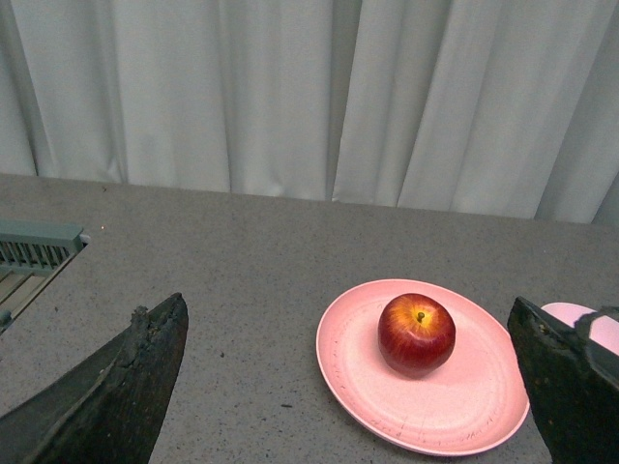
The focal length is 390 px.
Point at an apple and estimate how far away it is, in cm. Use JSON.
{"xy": [416, 324], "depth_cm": 38.5}
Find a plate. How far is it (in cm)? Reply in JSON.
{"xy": [467, 406], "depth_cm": 38.9}
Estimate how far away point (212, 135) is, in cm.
69.9
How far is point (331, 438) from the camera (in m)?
0.359
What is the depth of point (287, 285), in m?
0.539
